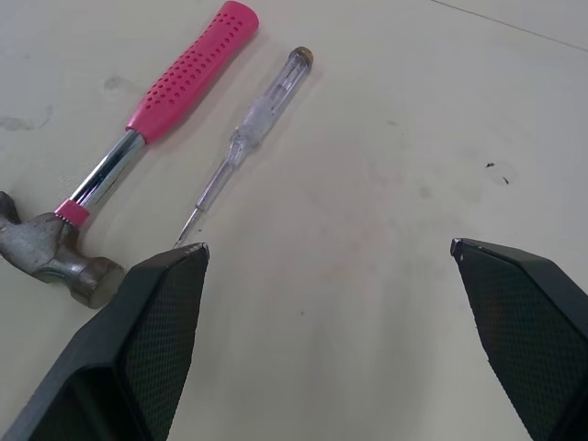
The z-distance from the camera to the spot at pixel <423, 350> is 5.8 inches.
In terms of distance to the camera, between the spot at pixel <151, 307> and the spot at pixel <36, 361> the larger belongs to the spot at pixel <36, 361>.
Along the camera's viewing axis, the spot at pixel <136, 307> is 2.5 inches out.
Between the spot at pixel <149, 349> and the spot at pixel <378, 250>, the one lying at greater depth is the spot at pixel <378, 250>.
